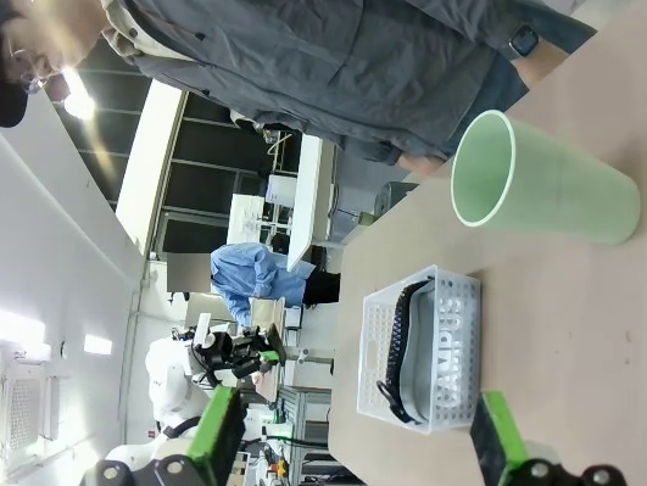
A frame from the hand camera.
1. Which is the closer of the two, the point at (645, 275) or the point at (522, 389)? Answer in a sentence.
The point at (645, 275) is the nearer one.
2. Which is the closer of the two, the point at (139, 398) or the point at (193, 33)? Answer in a sentence.
The point at (193, 33) is the nearer one.
3. Which is the closer of the two, the point at (535, 171) or the point at (134, 430)? Answer in a sentence.
The point at (535, 171) is the nearer one.
4. How far does the camera sit from the point at (316, 100)? Answer in a sentence.
Its depth is about 62.7 centimeters.
